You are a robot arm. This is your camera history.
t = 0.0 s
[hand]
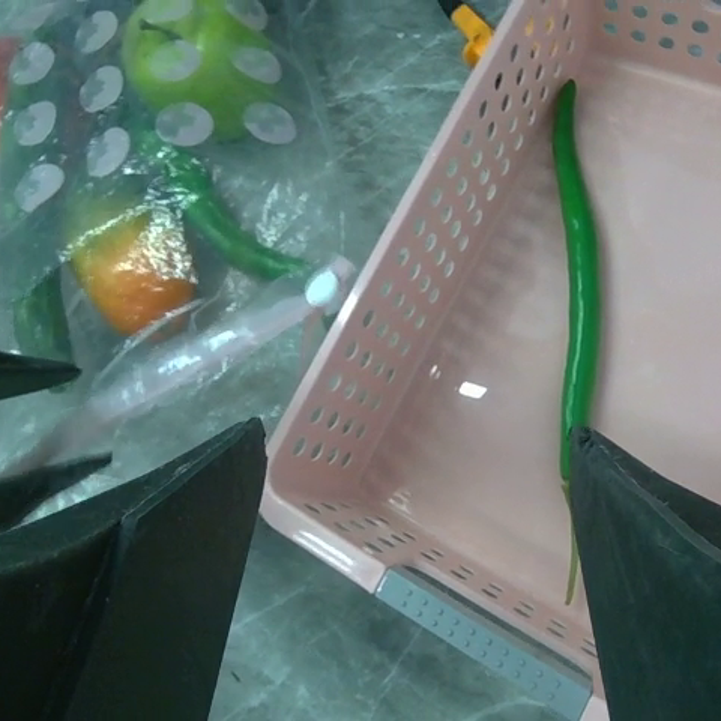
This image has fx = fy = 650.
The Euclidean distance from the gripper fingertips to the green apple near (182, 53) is 27 centimeters.
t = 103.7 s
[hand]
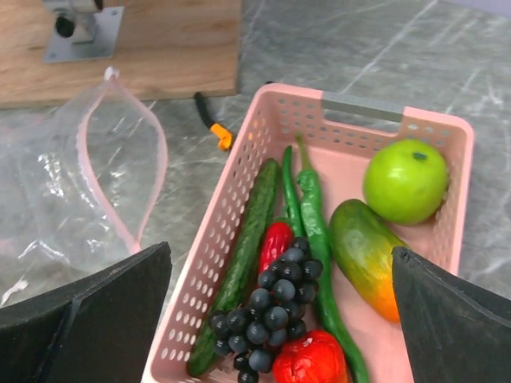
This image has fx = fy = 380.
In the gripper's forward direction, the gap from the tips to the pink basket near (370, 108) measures 22 centimeters.
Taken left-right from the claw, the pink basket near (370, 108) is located 8 centimeters to the right.
